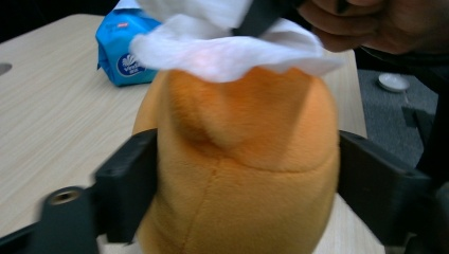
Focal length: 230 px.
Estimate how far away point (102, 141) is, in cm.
23.6
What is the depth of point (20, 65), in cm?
35.4
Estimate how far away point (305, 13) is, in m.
0.155
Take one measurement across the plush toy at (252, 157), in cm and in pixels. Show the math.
Physical span: about 6.3 cm
Edges: (159, 157), (338, 157)
Apparent span = 338 - 159 = 179 px
